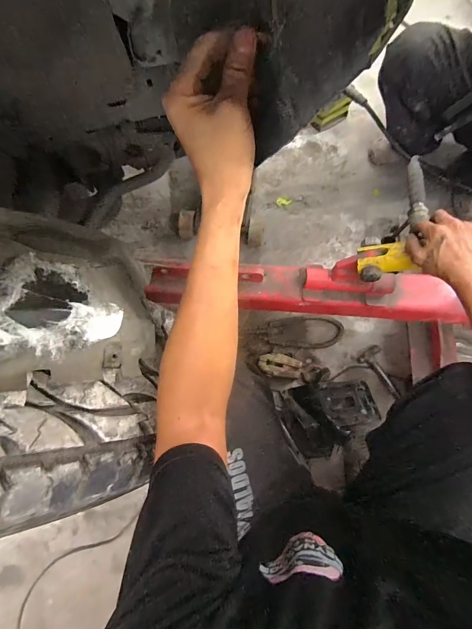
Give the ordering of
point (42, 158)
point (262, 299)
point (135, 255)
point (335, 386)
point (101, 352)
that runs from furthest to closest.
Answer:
point (135, 255) > point (335, 386) > point (262, 299) > point (42, 158) > point (101, 352)

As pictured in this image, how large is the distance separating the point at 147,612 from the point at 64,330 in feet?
0.722

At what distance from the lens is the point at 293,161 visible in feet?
3.473

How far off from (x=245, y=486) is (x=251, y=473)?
23 mm

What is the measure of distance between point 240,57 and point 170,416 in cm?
33.2

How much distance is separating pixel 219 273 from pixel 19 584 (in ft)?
3.179

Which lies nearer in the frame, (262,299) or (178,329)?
(178,329)

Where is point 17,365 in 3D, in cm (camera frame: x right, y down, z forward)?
(-17.9, 4.2, 23.7)

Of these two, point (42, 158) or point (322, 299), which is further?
point (322, 299)

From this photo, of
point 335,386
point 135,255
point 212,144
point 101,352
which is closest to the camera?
point 212,144

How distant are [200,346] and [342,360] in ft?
2.173

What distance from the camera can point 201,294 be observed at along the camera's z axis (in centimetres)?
29.3

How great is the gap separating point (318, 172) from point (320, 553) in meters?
1.078

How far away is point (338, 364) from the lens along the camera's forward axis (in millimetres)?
845

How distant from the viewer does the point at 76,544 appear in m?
0.740

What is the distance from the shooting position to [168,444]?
296 millimetres

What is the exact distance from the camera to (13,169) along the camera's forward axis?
462 millimetres

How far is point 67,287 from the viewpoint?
0.913ft

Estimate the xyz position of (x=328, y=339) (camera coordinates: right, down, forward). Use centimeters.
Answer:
(27.7, 7.5, 86.8)

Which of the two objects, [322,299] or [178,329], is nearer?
[178,329]

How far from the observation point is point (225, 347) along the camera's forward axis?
314 mm

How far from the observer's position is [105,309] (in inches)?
11.23

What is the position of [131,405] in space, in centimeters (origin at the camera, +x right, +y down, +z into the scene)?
(-11.5, 10.0, 31.8)
